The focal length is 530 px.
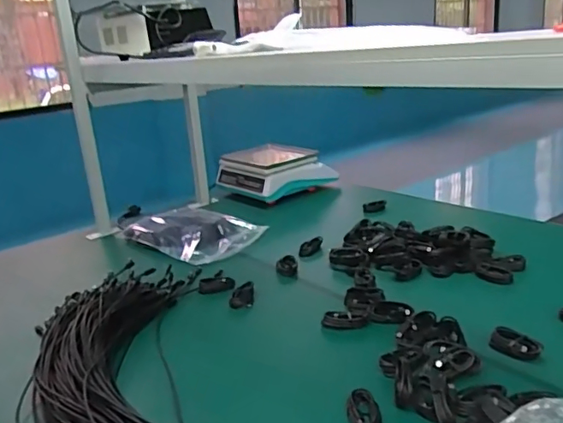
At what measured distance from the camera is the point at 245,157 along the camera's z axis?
170.9cm

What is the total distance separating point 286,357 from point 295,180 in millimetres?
790

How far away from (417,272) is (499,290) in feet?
0.518

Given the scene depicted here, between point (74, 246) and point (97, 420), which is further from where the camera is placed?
point (74, 246)

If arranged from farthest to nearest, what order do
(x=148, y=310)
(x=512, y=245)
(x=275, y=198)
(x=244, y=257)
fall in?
(x=275, y=198), (x=244, y=257), (x=512, y=245), (x=148, y=310)

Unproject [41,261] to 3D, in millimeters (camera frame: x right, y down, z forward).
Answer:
(-559, 117, 1232)

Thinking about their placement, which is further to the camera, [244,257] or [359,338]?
[244,257]

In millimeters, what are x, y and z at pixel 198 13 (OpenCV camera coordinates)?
(-200, -475, 1269)

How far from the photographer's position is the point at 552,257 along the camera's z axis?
101.8cm

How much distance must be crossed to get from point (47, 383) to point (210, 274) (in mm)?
421

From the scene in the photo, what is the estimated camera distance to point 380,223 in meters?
1.263

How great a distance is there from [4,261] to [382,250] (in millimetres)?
844

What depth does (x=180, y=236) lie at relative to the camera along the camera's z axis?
1277 mm

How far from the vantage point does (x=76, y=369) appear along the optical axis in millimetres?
734

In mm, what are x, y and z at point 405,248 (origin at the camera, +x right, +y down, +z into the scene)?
(259, 77, 1100)

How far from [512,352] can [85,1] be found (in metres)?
1.235

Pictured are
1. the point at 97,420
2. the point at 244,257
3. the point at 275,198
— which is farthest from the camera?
the point at 275,198

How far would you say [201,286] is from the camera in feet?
3.484

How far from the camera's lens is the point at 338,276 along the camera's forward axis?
1.095 meters

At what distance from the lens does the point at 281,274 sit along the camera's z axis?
1.120m

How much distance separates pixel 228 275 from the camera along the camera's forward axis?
112.9 centimetres

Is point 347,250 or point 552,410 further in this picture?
point 347,250

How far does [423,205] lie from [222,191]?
62.4cm
